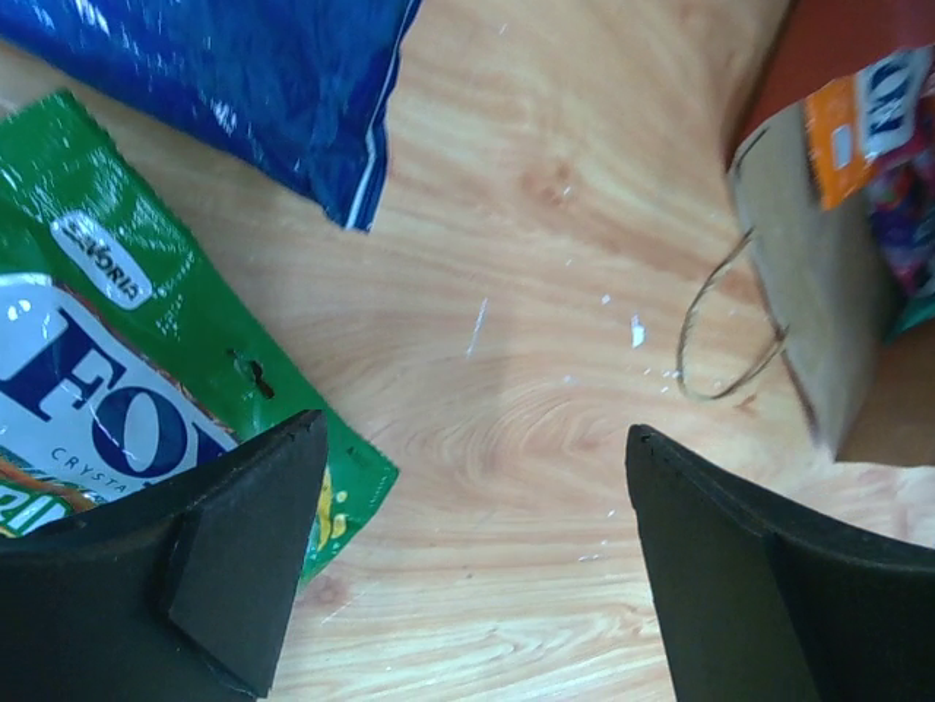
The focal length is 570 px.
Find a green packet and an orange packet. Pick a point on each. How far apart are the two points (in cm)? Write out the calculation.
Green packet: at (102, 367), depth ≈ 12.2 cm
Orange packet: at (862, 119), depth ≈ 32.5 cm
Difference across the image ≈ 33.4 cm
Depth difference = 32.5 - 12.2 = 20.3 cm
Straight-line distance = √(difference across the image² + depth difference²) = √(33.4² + 20.3²) = 39.1 cm
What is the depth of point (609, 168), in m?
0.241
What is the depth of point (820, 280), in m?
0.365
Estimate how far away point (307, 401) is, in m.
0.170
